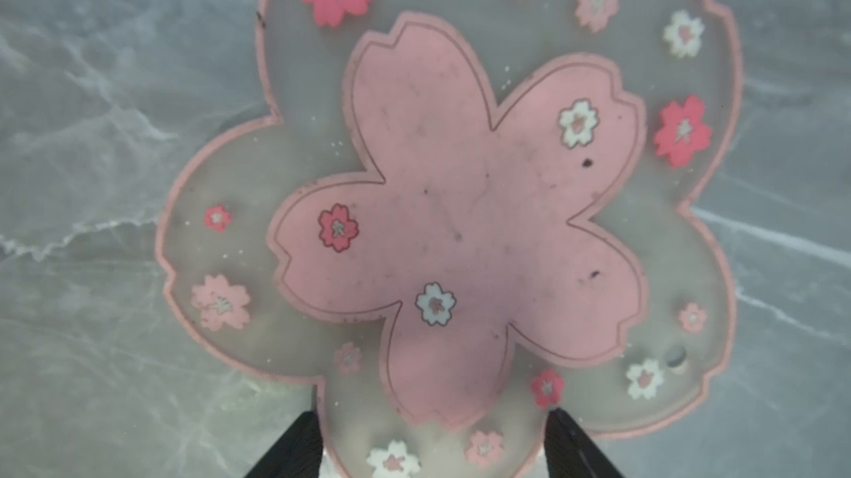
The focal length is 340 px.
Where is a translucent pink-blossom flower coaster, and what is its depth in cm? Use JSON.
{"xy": [435, 245], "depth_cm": 8.8}
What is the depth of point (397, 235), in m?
0.09
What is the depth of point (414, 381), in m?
0.09
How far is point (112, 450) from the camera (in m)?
0.10
